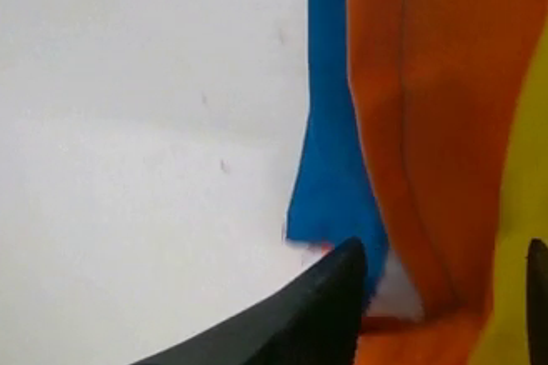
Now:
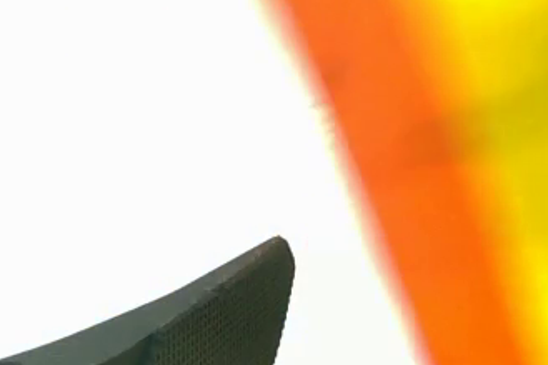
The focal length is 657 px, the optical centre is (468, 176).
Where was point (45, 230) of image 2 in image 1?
out of view
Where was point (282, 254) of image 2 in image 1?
on the gripper
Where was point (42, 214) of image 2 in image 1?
out of view
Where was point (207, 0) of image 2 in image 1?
out of view
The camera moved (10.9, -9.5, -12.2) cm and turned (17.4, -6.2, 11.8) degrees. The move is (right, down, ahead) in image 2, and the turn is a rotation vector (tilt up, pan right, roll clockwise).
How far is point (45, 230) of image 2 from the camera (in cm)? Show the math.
Match in image 1: out of view, so can't triangulate
Estimated depth ≈ 26.4 cm
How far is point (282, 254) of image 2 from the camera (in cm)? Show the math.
Match in image 1: it moves with the camera, so can't triangulate
Estimated depth ≈ 14.3 cm
